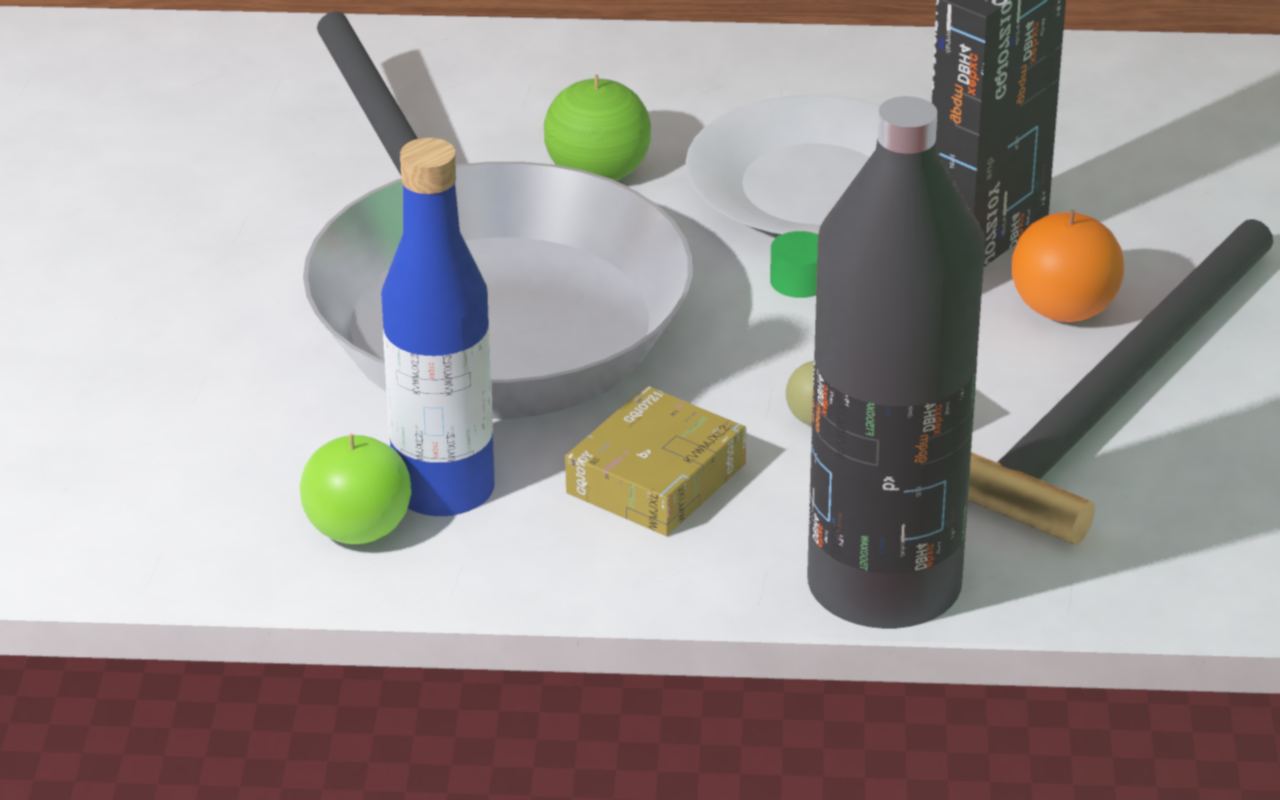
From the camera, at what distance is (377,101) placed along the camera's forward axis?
226.9cm

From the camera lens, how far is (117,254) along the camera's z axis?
2.231 meters

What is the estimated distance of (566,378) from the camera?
205.5cm

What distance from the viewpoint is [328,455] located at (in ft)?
6.458

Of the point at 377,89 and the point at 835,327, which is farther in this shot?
the point at 377,89

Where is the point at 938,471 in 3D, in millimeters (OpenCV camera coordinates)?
(161, 39, 1874)

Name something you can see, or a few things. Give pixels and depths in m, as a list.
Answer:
- bottle [437,343]: 1.940 m
- cylinder [794,264]: 2.174 m

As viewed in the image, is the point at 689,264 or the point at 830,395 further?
the point at 689,264

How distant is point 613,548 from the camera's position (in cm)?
199.0

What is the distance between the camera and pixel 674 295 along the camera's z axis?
2.135 metres

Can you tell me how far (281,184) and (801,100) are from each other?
0.354m

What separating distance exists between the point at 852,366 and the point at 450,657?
0.963 feet

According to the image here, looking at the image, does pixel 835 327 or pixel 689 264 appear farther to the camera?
pixel 689 264

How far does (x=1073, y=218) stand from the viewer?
7.007 feet

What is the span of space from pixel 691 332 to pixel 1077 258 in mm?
242

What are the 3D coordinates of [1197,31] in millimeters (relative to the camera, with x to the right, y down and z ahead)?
(408, -270, 2544)

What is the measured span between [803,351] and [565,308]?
0.502ft

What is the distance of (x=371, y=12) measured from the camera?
257.0 cm
